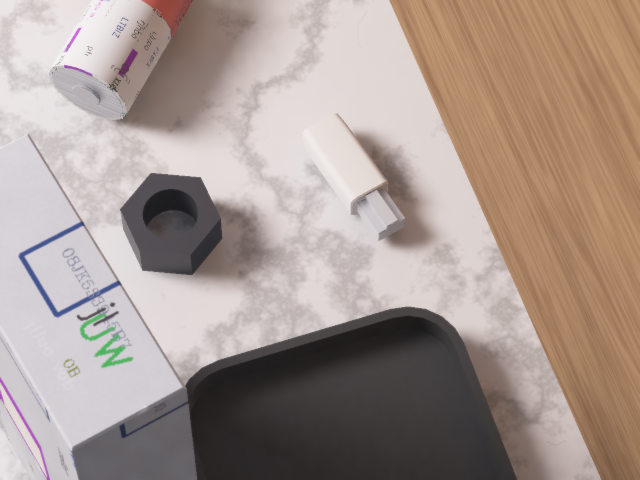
| distance to the plug at x=352, y=175 minus distance to the spot at x=586, y=88 | 167 millimetres. |
| distance to the nut at x=164, y=199 minus distance to the spot at x=13, y=239 | 179 millimetres. |
| estimated 3D distance, the nut at x=164, y=199 to the plug at x=352, y=175 | 70 millimetres. |
| depth of the spot at x=84, y=70 | 851 millimetres. |
| estimated depth of the battery at x=114, y=53 | 856 millimetres. |
| range to the spot at x=17, y=45 | 894 millimetres. |
